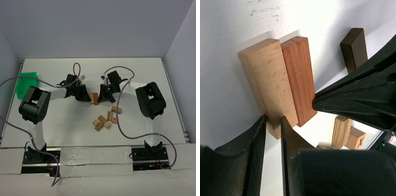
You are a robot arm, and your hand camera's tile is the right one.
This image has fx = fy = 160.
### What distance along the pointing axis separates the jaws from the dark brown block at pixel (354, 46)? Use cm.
Around 8.7 cm

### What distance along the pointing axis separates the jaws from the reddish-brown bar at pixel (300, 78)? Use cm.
Around 2.8 cm

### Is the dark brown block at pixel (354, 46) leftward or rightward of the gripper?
Right

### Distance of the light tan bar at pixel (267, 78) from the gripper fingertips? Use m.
Around 0.042 m

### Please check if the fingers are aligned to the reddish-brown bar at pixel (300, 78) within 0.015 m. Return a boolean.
False

